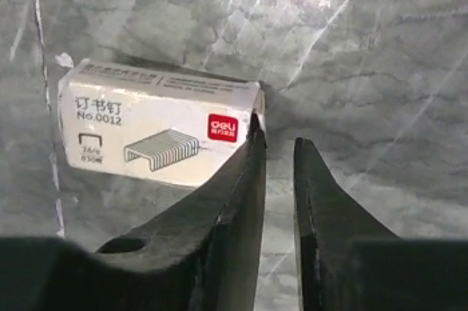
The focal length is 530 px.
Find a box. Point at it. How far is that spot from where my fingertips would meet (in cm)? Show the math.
Where the fingertips would meet: at (278, 149), depth ≈ 14.9 cm
Box: at (161, 126), depth ≈ 14.8 cm
Forward = object depth − fingertip depth = 14.8 − 14.9 = -0.1 cm
Right of the fingertips ≈ -3.3 cm
Down from the fingertips ≈ -0.7 cm
Total distance = √(forward² + right² + down²) = √((-0.1)² + (-3.3)² + (-0.7)²) = 3.4 cm
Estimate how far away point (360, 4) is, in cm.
13.5
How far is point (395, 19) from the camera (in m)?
0.135
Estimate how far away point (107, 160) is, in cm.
15.8
